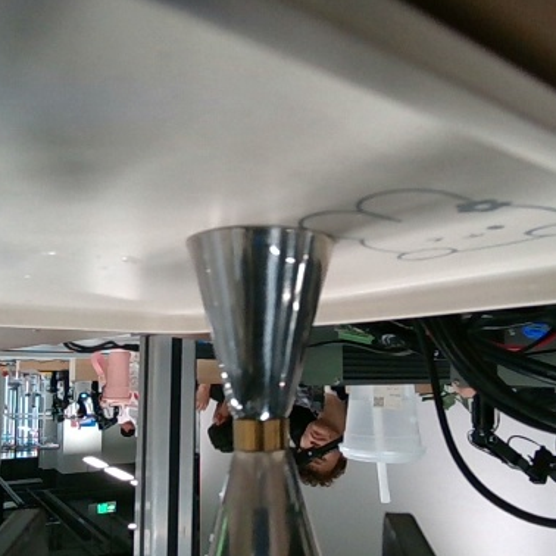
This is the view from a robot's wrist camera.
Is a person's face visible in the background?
Yes, it is
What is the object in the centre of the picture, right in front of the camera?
A metal jigger
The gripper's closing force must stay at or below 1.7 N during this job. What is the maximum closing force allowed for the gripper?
1.7 N
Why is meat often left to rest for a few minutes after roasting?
Resting helps the meat keep its juices when it is cut.
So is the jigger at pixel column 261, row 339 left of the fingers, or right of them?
right
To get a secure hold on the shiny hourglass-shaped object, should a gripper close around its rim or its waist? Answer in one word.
Waist
